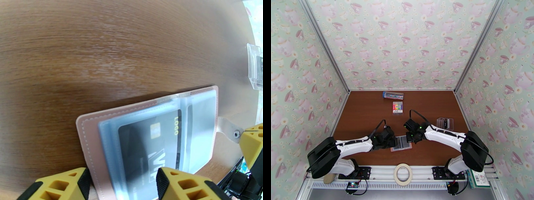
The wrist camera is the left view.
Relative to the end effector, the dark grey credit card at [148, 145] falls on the right.
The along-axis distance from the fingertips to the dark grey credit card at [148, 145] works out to 2 cm.
